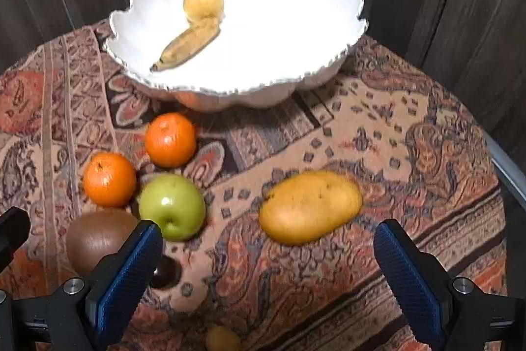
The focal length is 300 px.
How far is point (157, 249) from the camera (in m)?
0.104
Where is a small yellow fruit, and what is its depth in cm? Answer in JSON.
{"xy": [222, 342], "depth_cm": 15.6}
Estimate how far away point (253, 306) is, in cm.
18.6
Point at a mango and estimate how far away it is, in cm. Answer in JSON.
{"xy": [310, 207], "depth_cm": 19.7}
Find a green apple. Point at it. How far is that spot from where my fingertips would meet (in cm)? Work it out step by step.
Where the fingertips would meet: at (270, 222), depth ~ 12.9 cm
Green apple: at (172, 207), depth ~ 19.2 cm
Ahead = object depth - fingertip depth = 19.2 - 12.9 = 6.3 cm
Right of the fingertips ~ -6.5 cm
Down from the fingertips ~ 0.9 cm
Straight-line distance = sqrt(ahead**2 + right**2 + down**2) = sqrt(6.3**2 + (-6.5)**2 + 0.9**2) = 9.1 cm
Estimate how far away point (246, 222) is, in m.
0.226
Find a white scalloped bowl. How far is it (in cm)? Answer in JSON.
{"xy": [312, 75], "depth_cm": 24.5}
